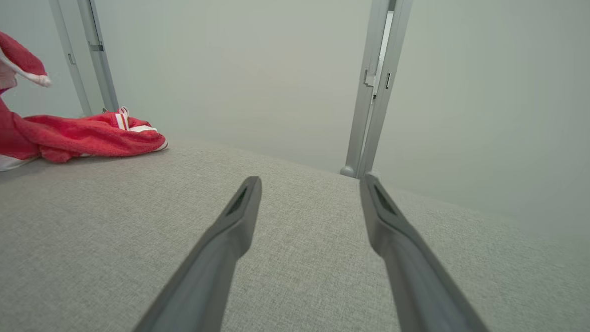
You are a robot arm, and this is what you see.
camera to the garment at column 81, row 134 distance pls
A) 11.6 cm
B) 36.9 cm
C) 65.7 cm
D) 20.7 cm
B) 36.9 cm
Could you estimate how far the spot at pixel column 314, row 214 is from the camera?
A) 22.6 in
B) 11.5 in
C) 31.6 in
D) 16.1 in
B) 11.5 in
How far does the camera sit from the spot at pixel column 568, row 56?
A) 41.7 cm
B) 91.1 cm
A) 41.7 cm
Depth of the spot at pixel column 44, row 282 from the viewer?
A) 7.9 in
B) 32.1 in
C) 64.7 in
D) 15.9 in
A) 7.9 in
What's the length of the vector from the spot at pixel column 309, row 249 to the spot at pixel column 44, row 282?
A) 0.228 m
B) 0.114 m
A) 0.228 m
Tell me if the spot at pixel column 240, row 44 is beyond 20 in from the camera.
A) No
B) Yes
B) Yes
